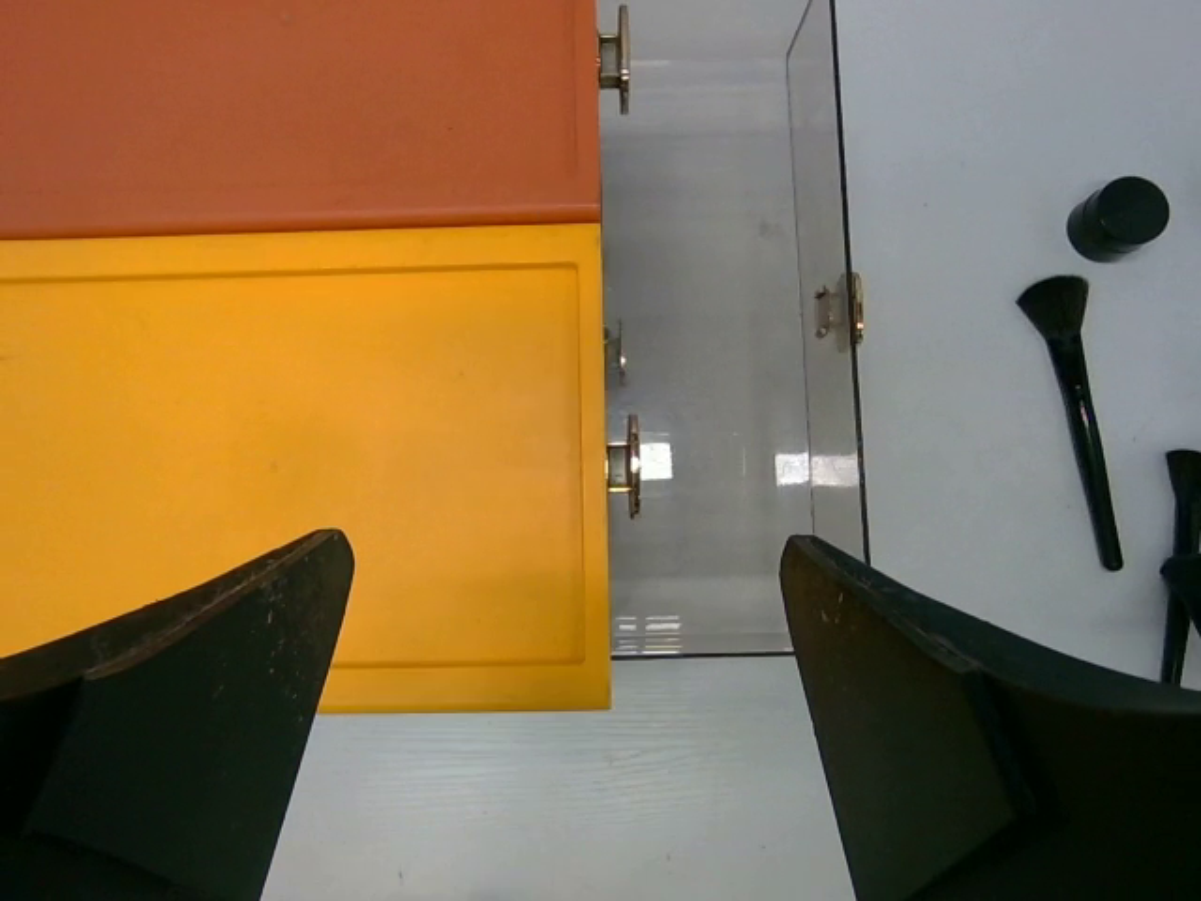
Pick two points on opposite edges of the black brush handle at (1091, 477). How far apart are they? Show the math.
True size ≈ 15.1 cm
Endpoints: (1064, 338), (1110, 570)
Size in pixels = √((1110 - 1064)² + (570 - 338)²) = 237 px
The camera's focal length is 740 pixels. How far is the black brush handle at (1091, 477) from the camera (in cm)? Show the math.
Distance = focal length · true size / size in pixels = 740 · 15.1 / 237 = 47.1 cm
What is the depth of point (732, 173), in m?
0.498
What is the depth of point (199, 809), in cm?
9.4
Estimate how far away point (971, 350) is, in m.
0.480
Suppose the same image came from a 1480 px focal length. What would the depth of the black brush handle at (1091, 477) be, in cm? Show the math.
Distance = focal length · true size / size in pixels = 1480 · 15.1 / 237 = 94.3 cm
